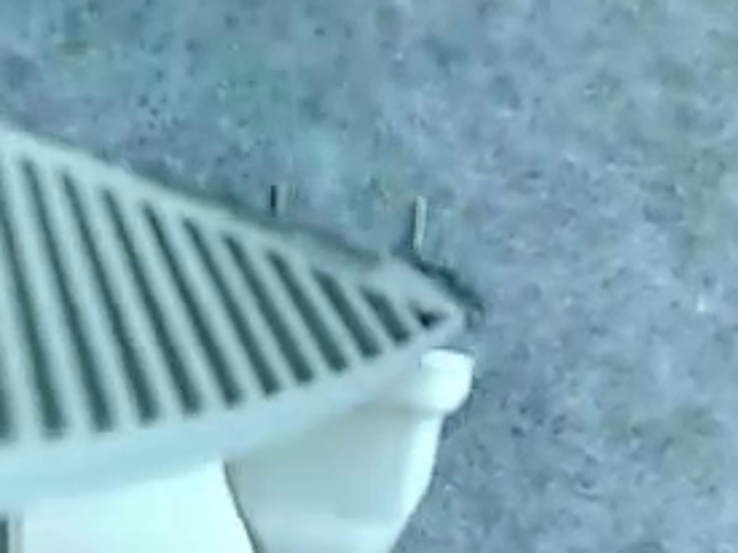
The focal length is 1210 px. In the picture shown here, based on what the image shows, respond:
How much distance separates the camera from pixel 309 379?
92 millimetres

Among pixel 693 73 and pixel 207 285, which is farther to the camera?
pixel 693 73

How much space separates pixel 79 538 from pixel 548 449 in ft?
0.209

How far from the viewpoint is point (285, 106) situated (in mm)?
178

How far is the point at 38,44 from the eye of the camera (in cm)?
17.9

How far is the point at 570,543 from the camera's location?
0.531 feet

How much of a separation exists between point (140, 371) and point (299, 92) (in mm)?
104

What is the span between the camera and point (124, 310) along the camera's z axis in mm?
81

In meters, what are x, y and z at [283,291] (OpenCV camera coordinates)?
(-0.007, 0.001, 0.094)

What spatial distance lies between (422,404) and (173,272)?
0.096ft

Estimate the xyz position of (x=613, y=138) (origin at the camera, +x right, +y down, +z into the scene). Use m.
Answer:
(0.036, -0.020, 0.178)

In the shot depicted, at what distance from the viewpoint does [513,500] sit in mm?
163

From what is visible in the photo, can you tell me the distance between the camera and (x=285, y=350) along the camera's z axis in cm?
9.1

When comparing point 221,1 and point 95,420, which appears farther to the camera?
point 221,1

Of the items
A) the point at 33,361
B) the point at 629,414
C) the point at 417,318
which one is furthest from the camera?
the point at 629,414

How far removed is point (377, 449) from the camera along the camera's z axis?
10.8 cm

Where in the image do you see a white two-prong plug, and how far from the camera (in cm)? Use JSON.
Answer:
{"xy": [339, 465], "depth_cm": 10.9}

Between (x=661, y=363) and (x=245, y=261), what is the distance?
93 millimetres
